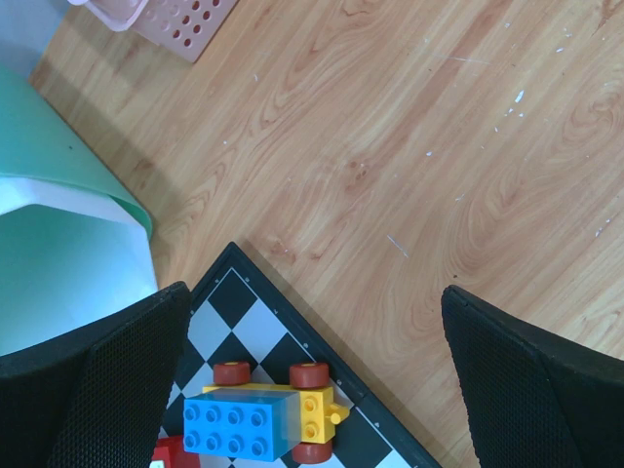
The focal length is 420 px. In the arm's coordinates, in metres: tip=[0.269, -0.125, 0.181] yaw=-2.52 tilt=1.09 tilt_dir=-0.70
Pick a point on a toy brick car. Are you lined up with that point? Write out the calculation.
Toy brick car: pixel (253, 421)
Spot straight below the gripper: (416, 299)
Offset right in the image ~ -0.075 m
Offset up in the image ~ -0.072 m
Image right, in the arm's axes = (cos(yaw), sin(yaw)) = (cos(-2.52), sin(-2.52)) = (-0.813, -0.582)
Image up, in the arm's axes = (-sin(yaw), cos(yaw)) = (0.582, -0.813)
Move = offset right * image right + offset up * image up = -0.075 * (-0.813, -0.582) + (-0.072) * (0.582, -0.813) = (0.019, 0.102) m
New position = tip + move = (0.269, -0.125) + (0.019, 0.102) = (0.288, -0.023) m
Length of the move = sqrt(0.019**2 + 0.102**2) = 0.104 m
Lined up (within 0.02 m)? 0.104 >= 0.02, so no
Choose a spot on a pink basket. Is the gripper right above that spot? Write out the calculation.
Pink basket: pixel (178, 23)
Spot straight below the gripper: (416, 299)
Offset right in the image ~ -0.188 m
Offset up in the image ~ 0.233 m
Image right, in the arm's axes = (cos(yaw), sin(yaw)) = (cos(-2.52), sin(-2.52)) = (-0.813, -0.582)
Image up, in the arm's axes = (-sin(yaw), cos(yaw)) = (0.582, -0.813)
Move = offset right * image right + offset up * image up = -0.188 * (-0.813, -0.582) + 0.233 * (0.582, -0.813) = (0.288, -0.080) m
New position = tip + move = (0.269, -0.125) + (0.288, -0.080) = (0.557, -0.205) m
Length of the move = sqrt(0.288**2 + (-0.080)**2) = 0.299 m
Lined up (within 0.02 m)? 0.299 >= 0.02, so no
